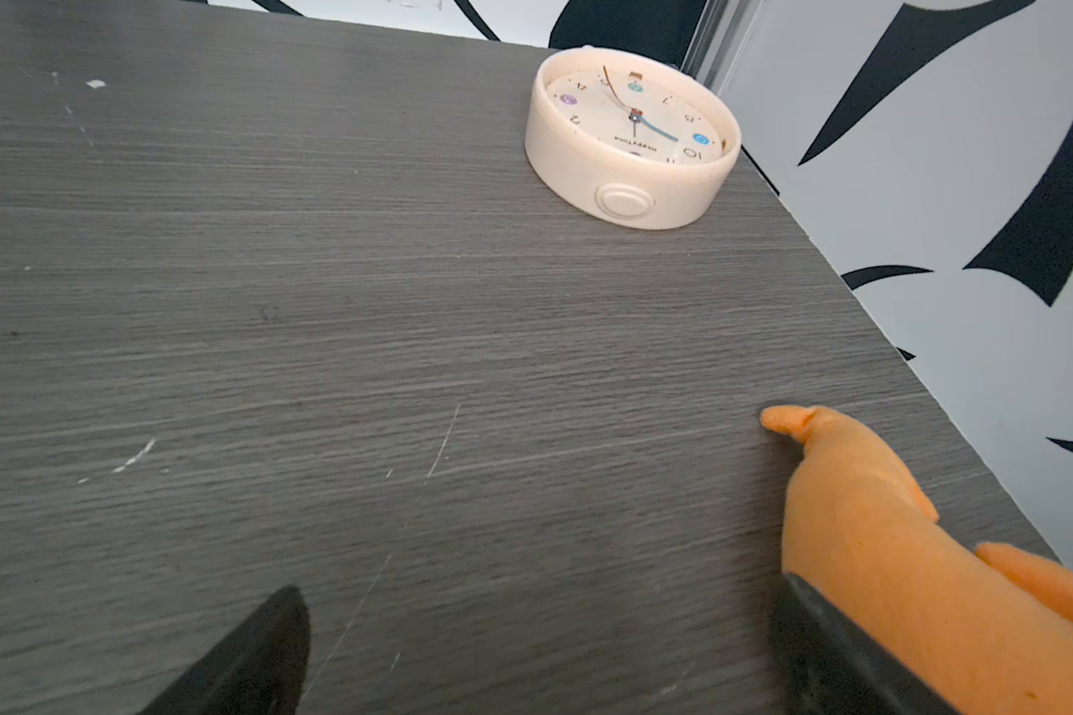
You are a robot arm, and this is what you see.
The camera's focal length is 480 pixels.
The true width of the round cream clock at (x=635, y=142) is 114 mm.
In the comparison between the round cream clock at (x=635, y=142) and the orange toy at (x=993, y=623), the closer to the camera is the orange toy.
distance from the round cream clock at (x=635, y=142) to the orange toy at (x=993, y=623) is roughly 234 mm
